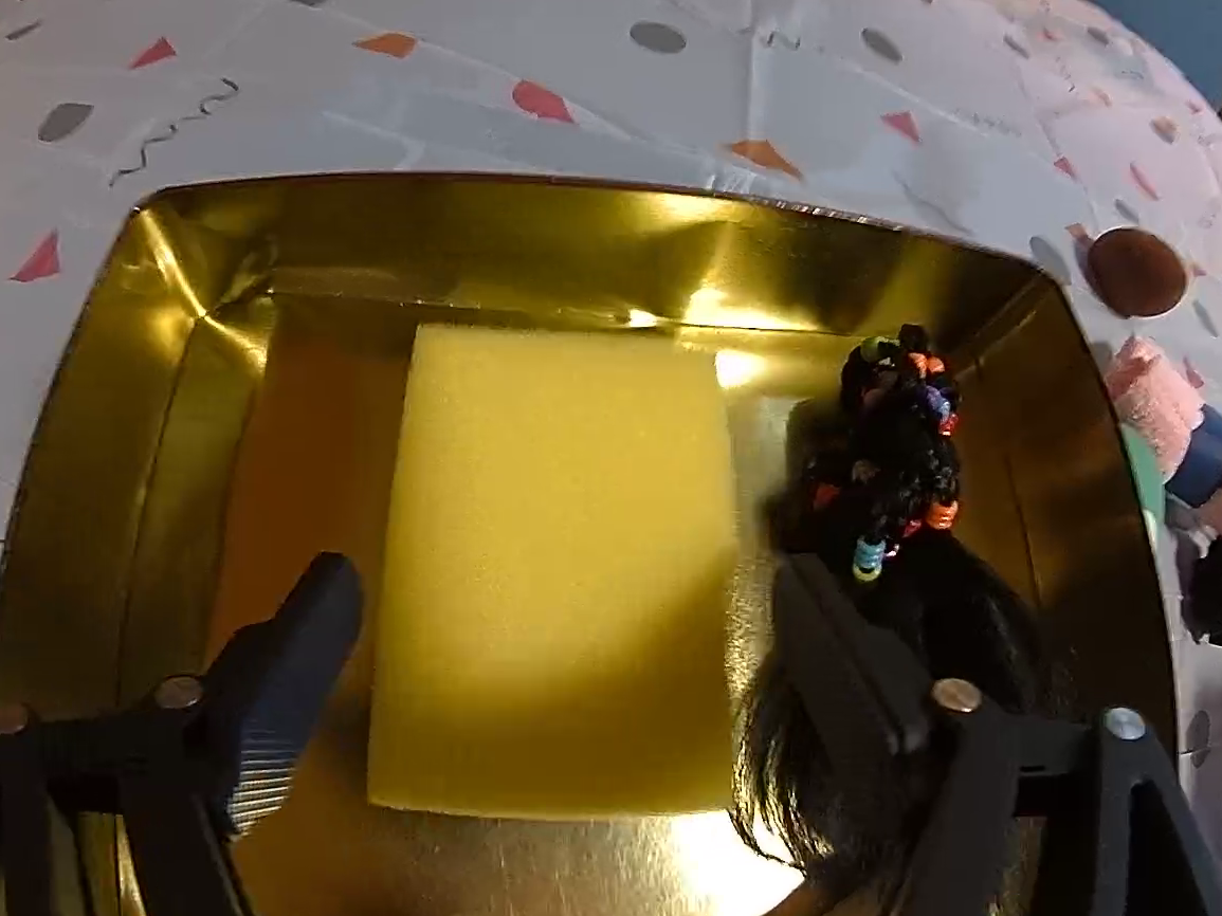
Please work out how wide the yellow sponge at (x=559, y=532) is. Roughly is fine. Probably around 0.07 m.
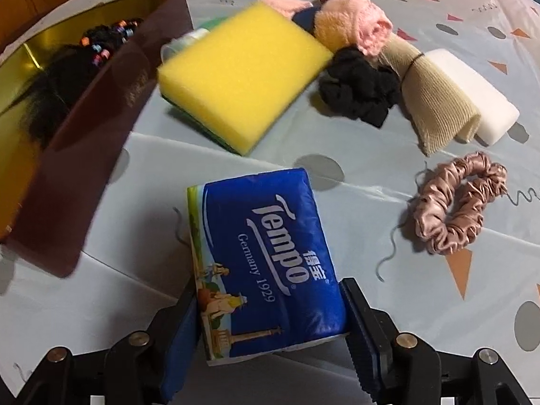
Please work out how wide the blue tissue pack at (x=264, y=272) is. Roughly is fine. Probably around 0.05 m.
